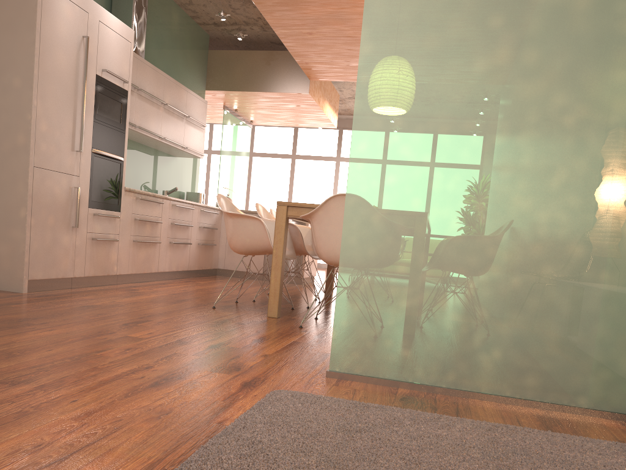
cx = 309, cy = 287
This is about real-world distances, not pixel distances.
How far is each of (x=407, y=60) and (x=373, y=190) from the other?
51 centimetres

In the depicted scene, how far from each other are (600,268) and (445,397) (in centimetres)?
74

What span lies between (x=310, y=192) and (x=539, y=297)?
1034 centimetres

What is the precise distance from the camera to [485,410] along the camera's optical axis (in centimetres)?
196

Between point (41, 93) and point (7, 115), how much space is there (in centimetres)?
28

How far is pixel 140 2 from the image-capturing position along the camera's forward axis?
5575 millimetres

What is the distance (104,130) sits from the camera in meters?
4.55

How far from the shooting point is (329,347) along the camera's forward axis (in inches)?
113

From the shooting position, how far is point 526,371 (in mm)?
2052

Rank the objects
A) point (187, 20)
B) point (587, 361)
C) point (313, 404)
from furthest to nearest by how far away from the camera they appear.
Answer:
point (187, 20), point (587, 361), point (313, 404)

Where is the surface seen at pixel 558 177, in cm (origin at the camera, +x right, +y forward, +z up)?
(92, 199, 41)

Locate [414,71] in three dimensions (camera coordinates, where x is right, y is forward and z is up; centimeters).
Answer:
(41, 208, 83)

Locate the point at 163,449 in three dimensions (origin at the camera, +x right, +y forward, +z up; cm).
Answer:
(-36, 134, -40)

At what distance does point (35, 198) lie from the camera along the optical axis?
12.7ft

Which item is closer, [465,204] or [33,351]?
[465,204]

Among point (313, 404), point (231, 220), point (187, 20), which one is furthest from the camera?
point (187, 20)

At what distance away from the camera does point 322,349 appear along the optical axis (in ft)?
9.19

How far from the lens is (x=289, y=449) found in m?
1.36

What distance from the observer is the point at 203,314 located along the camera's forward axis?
143 inches

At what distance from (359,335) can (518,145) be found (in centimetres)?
94

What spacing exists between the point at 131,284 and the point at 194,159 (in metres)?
3.20

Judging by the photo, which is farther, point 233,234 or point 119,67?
point 119,67

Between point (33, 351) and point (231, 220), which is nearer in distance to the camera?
point (33, 351)
